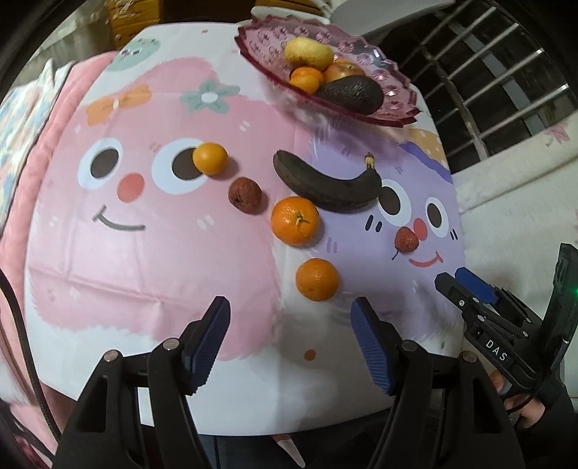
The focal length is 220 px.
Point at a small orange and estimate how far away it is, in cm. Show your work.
Position in the image: (318, 280)
Opposite edges: (297, 269), (337, 289)
Span in pixels = √((337 − 297)² + (289 − 269)²) = 45 px
Actual span ≈ 3.9 cm
Depth = focal length × actual span ÷ span in pixels = 220 × 3.9 ÷ 45 = 19.1 cm
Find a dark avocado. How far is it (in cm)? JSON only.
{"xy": [358, 93], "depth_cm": 20.3}
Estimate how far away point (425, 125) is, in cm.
34.7
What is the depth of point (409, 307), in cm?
25.0
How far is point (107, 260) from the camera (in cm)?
16.5
